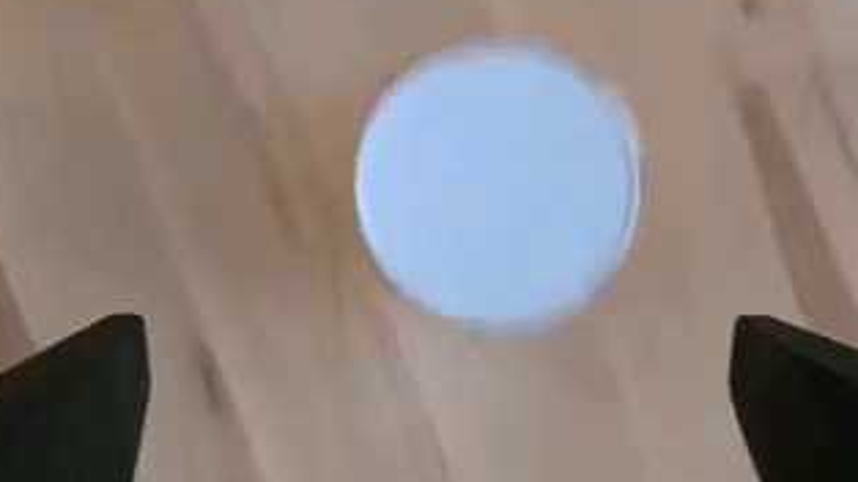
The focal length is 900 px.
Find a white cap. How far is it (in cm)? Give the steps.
Position in the image: (497, 184)
Edges: (498, 45), (498, 330)
Apparent size = 330 - 45 = 285 px
Actual size ≈ 4.5 cm
Distance = focal length × actual size / apparent size = 900 × 4.5 / 285 = 14.2 cm
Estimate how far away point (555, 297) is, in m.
0.141
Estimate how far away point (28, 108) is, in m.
0.215
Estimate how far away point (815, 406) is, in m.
0.090
